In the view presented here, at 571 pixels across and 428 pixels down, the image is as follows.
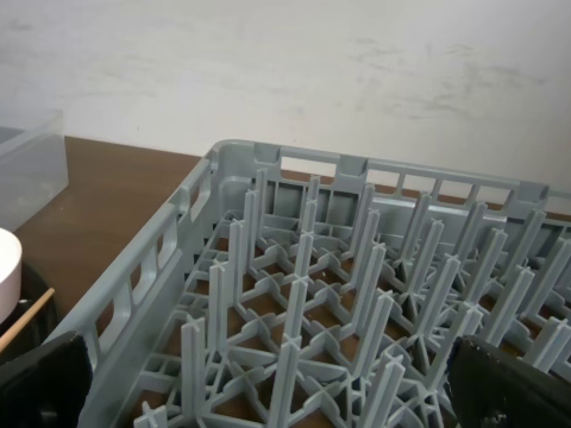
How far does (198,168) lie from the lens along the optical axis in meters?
0.357

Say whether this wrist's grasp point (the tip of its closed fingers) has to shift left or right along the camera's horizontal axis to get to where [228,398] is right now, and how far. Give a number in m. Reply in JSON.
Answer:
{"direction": "left", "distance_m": 0.033}

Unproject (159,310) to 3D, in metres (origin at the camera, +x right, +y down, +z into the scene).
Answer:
(-0.092, 0.071, 0.278)

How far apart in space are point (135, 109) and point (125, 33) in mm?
115

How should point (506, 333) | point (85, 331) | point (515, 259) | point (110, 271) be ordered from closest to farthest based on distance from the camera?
1. point (85, 331)
2. point (110, 271)
3. point (506, 333)
4. point (515, 259)

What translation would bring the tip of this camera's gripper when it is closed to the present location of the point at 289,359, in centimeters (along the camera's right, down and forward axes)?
(0.6, 4.3, 11.0)

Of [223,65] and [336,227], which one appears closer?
[336,227]

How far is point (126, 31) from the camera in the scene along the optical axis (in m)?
0.568

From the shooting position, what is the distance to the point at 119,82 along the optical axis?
1.988 ft

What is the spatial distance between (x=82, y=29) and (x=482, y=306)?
654 millimetres

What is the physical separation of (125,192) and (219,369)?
32.6 centimetres

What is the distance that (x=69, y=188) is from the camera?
1.651 ft

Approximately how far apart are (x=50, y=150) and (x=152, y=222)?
0.272m

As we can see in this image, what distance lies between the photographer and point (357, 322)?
32.4cm

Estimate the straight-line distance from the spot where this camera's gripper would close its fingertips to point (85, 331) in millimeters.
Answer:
137

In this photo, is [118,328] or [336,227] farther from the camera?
[336,227]

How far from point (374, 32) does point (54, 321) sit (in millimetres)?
505

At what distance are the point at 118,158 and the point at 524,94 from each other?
59.7 cm

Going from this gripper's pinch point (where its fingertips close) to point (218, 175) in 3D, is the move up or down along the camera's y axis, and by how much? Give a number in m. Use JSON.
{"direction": "up", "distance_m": 0.077}

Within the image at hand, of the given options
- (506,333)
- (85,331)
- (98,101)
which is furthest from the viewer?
(98,101)

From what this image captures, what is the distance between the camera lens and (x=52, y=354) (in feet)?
0.256

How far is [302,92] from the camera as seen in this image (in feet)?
1.887

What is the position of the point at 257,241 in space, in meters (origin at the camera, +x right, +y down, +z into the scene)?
(-0.031, 0.030, 0.418)

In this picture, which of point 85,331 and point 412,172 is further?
point 412,172

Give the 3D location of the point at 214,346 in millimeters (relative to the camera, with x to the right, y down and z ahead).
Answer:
(-52, 98, 282)

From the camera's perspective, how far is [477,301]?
364 millimetres

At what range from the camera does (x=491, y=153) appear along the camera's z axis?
22.72 inches
